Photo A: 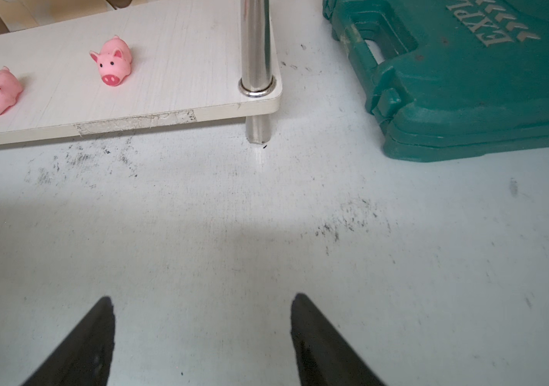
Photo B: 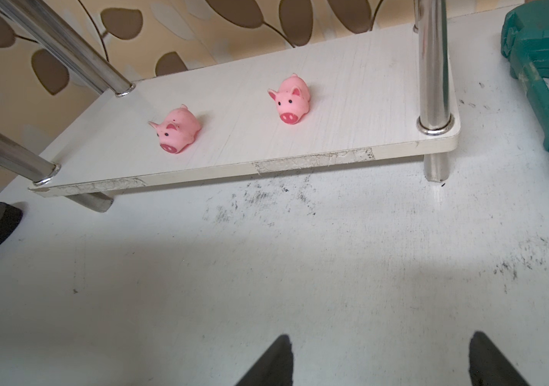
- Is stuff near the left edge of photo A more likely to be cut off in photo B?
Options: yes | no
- no
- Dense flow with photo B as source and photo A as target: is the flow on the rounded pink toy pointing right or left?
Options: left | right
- left
